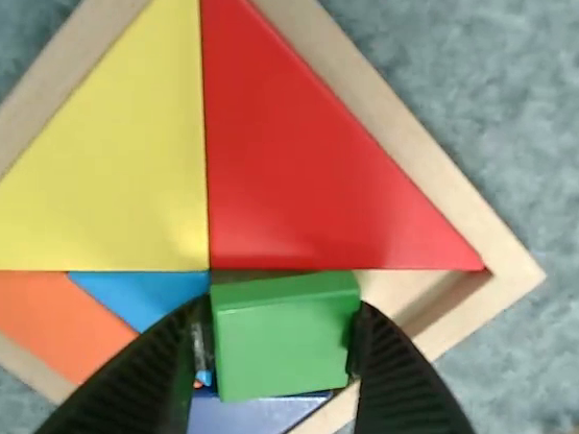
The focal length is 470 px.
Moving sideways at a steady speed, the square wooden tray at 438,308 would exit the picture slowest by heading which way, left or right? Left.
If a gripper meant to grasp the rightmost of the yellow triangle at 104,193 or the green square in the image slipped onto the other one, which did it end up grasping? The yellow triangle.
When a scanner sweeps this picture from top to bottom, does it reach the green square earlier than the red triangle at 306,193? No.
Zoomed in at the top of this image and scrolling down, which of the yellow triangle at 104,193 or the green square comes into view first? The yellow triangle.
